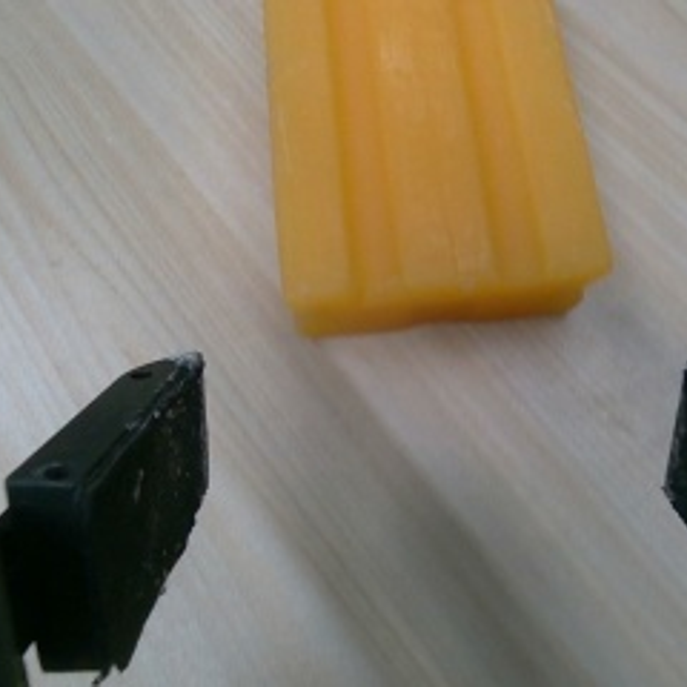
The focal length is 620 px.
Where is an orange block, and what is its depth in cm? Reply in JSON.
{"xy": [433, 158], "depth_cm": 14.3}
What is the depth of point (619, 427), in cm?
15.6
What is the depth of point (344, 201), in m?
0.139
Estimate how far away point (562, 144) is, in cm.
14.5
